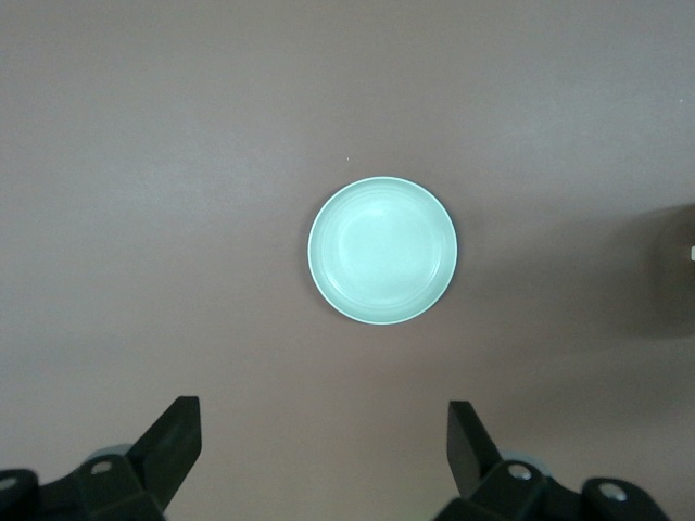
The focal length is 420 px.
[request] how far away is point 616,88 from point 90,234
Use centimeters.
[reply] Approximately 68.2 cm
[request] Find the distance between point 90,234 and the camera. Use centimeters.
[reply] Approximately 54.9 cm
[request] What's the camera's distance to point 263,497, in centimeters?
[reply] Approximately 59.7 cm
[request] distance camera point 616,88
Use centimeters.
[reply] Approximately 50.0 cm
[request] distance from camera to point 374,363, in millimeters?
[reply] Approximately 563 mm
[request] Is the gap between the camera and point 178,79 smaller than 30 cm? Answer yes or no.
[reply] No
